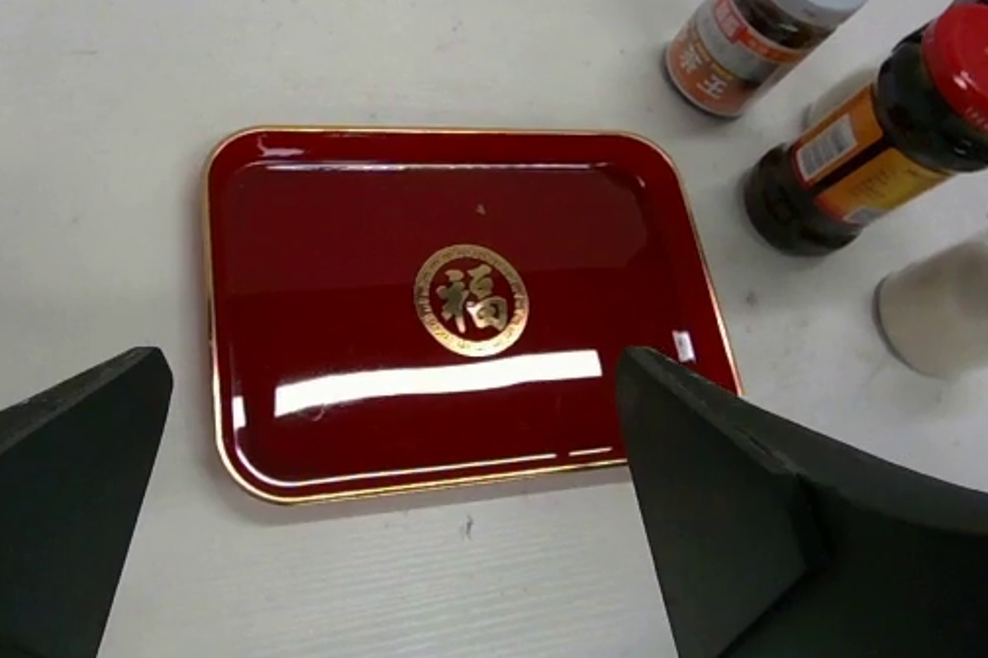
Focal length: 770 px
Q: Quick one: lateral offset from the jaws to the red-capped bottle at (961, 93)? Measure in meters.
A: 0.224 meters right
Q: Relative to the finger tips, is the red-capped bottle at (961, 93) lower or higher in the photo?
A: Higher
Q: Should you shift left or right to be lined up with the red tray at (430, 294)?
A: Right
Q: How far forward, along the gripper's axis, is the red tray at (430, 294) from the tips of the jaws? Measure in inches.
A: Approximately 5.4 inches
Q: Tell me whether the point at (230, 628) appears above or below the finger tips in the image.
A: Below
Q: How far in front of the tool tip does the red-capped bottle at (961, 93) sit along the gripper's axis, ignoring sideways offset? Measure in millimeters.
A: Approximately 168 millimeters
